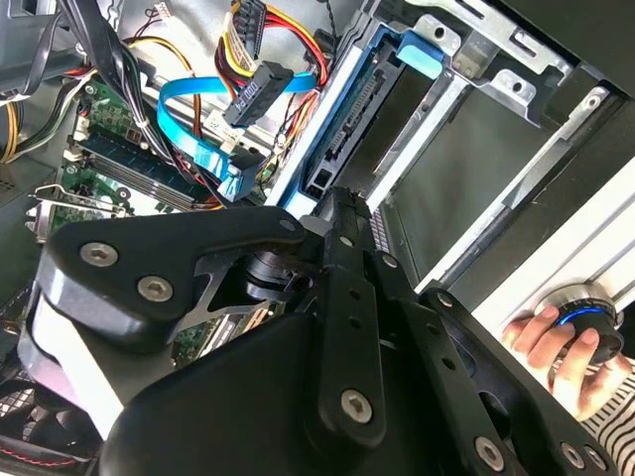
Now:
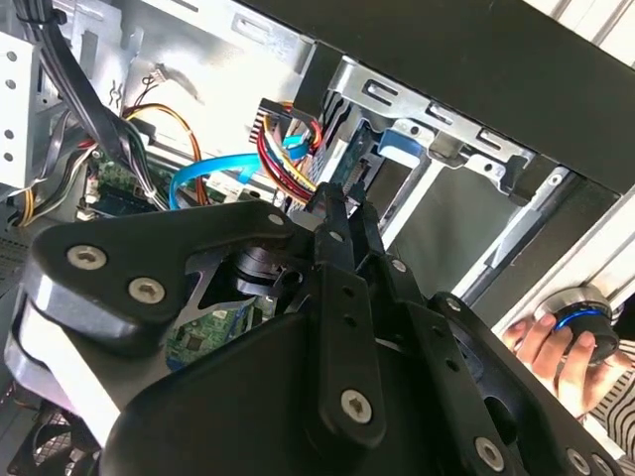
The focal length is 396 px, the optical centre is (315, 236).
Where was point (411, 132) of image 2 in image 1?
[435, 35]
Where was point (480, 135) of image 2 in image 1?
[514, 36]
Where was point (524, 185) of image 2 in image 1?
[557, 105]
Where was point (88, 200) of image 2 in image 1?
[76, 137]
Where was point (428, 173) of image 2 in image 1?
[447, 93]
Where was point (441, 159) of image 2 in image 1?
[463, 78]
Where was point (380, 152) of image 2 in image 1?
[399, 56]
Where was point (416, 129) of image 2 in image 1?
[441, 31]
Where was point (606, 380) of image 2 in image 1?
[605, 387]
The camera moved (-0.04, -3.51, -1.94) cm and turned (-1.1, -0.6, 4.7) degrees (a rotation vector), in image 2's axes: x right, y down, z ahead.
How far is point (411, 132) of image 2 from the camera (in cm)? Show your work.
Match in image 1: (435, 35)
Lens distortion: small
Corrected for the turn = (435, 35) rotated by (1.1, 0.6, -4.7) degrees = (423, 15)
Shift in y = 15 − 132 = -117 px
Pixels from centre = 15 − 236 = -221 px
Depth = (focal length × move down − pixels from centre × move ahead) / shift = (396 × (-3.51) − (-221) × (-1.94)) / (-117) = (-1389.96 − 428.74) / (-117) = -1818.7 / (-117) = 15.5 cm
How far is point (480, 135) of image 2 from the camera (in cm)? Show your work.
Match in image 1: (514, 36)
Lens distortion: small
Corrected for the turn = (514, 36) rotated by (1.1, 0.6, -4.7) degrees = (504, 9)
Shift in y = 9 − 135 = -126 px
Pixels from centre = 9 − 236 = -227 px
Depth = (focal length × move down − pixels from centre × move ahead) / shift = (396 × (-3.51) − (-227) × (-1.94)) / (-126) = (-1389.96 − 440.38) / (-126) = -1830.34 / (-126) = 14.5 cm
